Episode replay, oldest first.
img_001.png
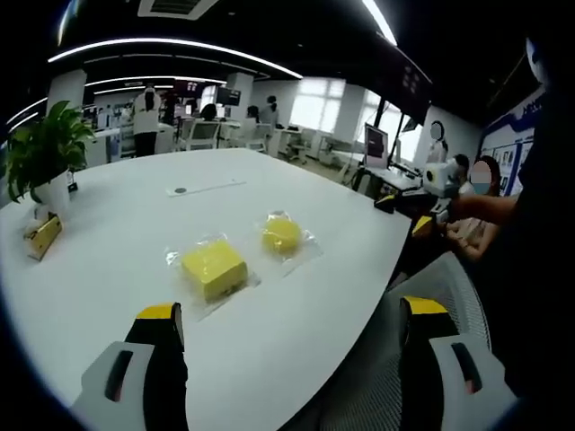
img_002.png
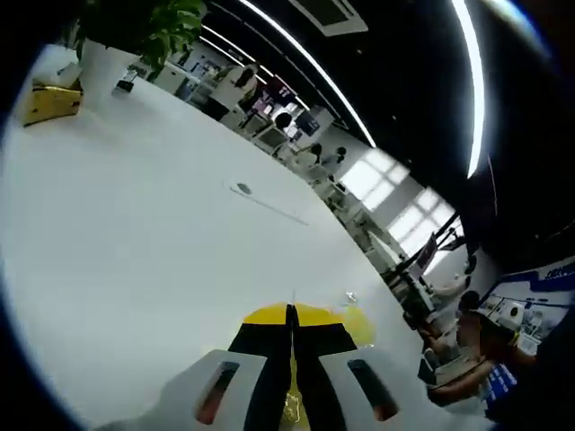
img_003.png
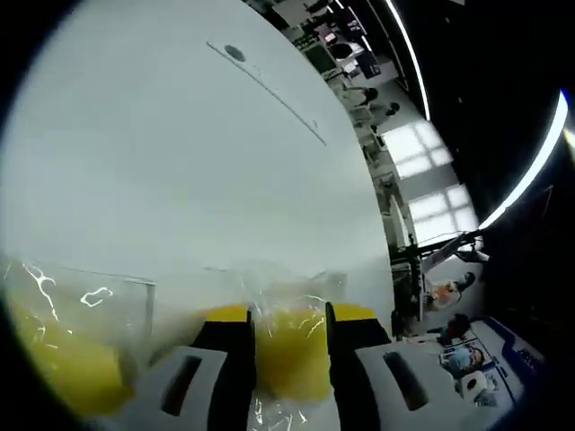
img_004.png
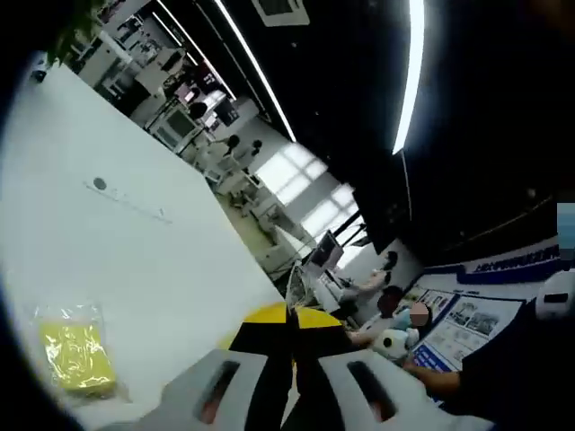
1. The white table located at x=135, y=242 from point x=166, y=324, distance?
It's about 17.8 centimetres.
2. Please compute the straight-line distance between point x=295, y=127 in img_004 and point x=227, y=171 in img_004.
About 298.1 centimetres.
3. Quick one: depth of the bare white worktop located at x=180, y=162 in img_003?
It's roughly 11.0 centimetres from the lens.
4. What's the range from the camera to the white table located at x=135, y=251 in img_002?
About 13.3 centimetres from the camera.
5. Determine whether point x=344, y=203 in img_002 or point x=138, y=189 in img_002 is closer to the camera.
Point x=138, y=189 in img_002 is the nearer one.
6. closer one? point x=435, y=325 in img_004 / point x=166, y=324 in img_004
Point x=166, y=324 in img_004, I think.
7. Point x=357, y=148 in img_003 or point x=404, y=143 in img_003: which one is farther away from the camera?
My answer is point x=404, y=143 in img_003.
